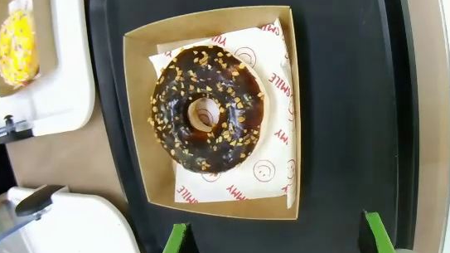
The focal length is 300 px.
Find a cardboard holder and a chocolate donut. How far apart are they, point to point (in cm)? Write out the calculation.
Cardboard holder: pixel (209, 23), depth ≈ 20.2 cm
Chocolate donut: pixel (205, 72), depth ≈ 19.7 cm
Difference in the image plane ≈ 3.7 cm
Depth difference = 20.2 - 19.7 = 0.5 cm
Distance = √(difference in the image plane² + depth difference²) = √(3.7² + 0.5²) = 3.7 cm
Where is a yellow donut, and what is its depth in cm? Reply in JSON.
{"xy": [17, 60], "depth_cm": 26.3}
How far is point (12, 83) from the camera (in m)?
0.280
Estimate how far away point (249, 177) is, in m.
0.232
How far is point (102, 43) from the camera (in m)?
0.256
